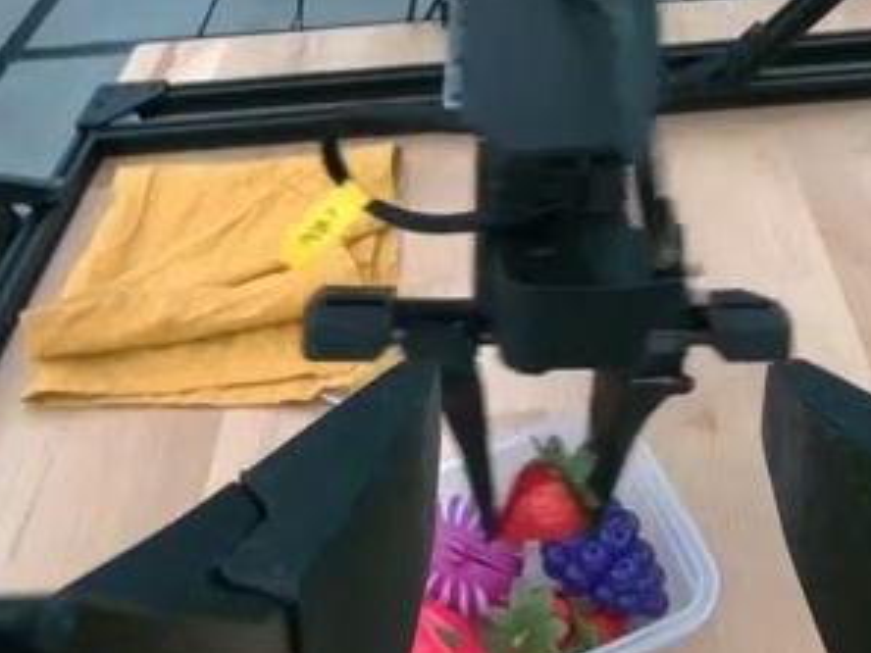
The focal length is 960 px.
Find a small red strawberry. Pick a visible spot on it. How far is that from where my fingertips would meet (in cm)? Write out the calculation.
Where the fingertips would meet: at (610, 411), depth ≈ 11.0 cm
Small red strawberry: at (545, 513), depth ≈ 38.2 cm
Forward = object depth − fingertip depth = 38.2 − 11.0 = 27.2 cm
Right of the fingertips ≈ -0.1 cm
Down from the fingertips ≈ 8.8 cm
Straight-line distance = √(forward² + right² + down²) = √(27.2² + (-0.1)² + 8.8²) = 28.6 cm
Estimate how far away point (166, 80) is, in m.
0.824
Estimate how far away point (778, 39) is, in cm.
72.7
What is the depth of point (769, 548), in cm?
47.2
